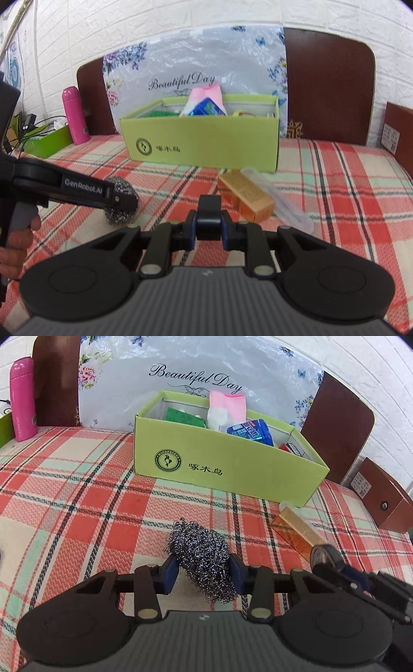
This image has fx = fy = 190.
The steel wool scourer located at (203,555) sits 14 cm from the camera.
Measured from the camera, the closer of the green cardboard box located at (232,465) and the surface at (162,663) is the surface at (162,663).
The surface at (314,410) lies at roughly 32 cm from the camera.
Of the surface at (222,419) and the surface at (56,543), the one in front from the camera's view is the surface at (56,543).
The steel wool scourer located at (203,555) and the green cardboard box located at (232,465) sit about 15 cm from each other.
The 3D distance between the surface at (56,543) and the surface at (215,356) comes to 37 cm.
